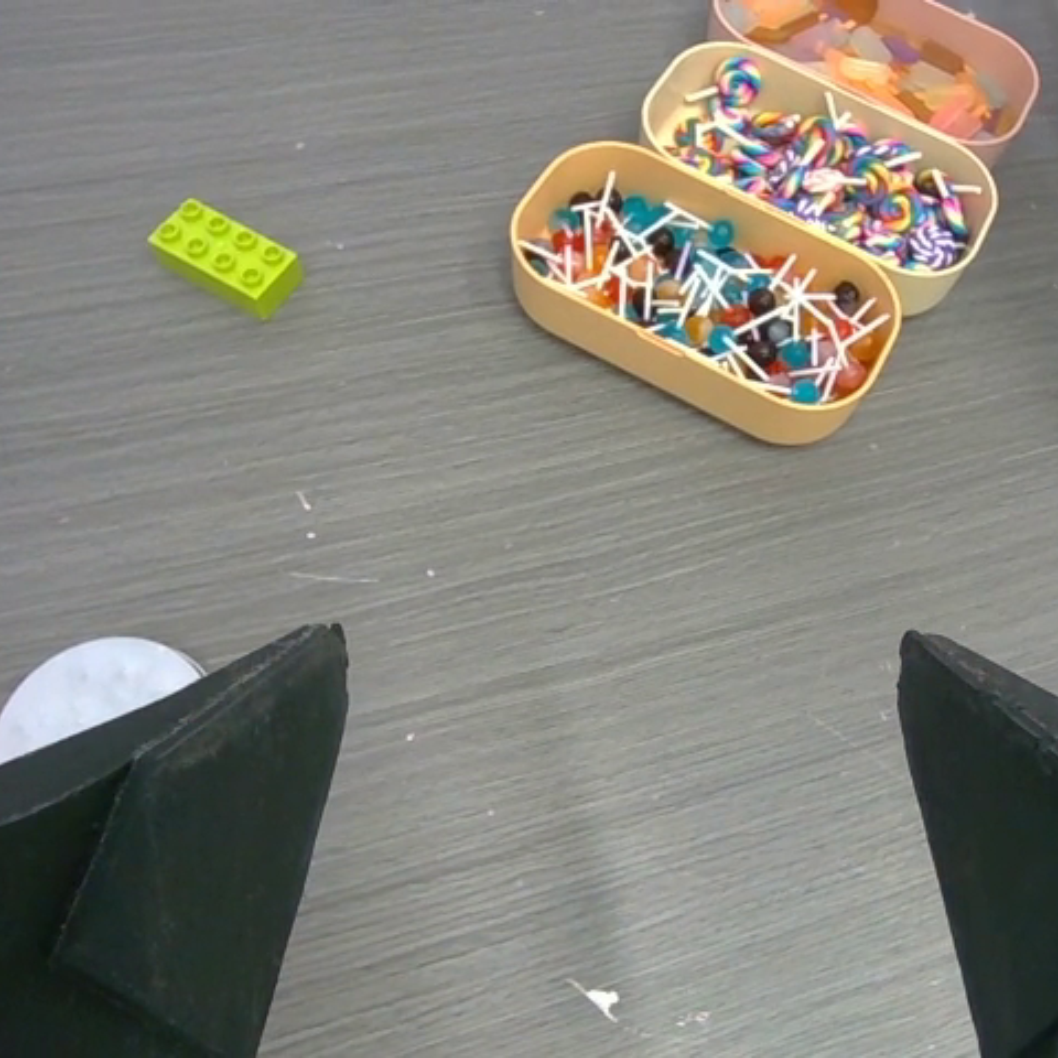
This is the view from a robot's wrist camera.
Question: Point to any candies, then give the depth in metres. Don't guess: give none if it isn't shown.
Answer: 706,283, 0.477 m

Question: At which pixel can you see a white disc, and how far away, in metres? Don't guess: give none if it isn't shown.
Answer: 89,691, 0.376 m

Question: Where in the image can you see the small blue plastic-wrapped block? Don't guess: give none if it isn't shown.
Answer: none

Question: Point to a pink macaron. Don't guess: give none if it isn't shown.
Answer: none

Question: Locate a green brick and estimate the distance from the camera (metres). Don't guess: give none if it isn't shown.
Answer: 225,254, 0.454 m

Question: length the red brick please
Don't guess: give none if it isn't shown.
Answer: none

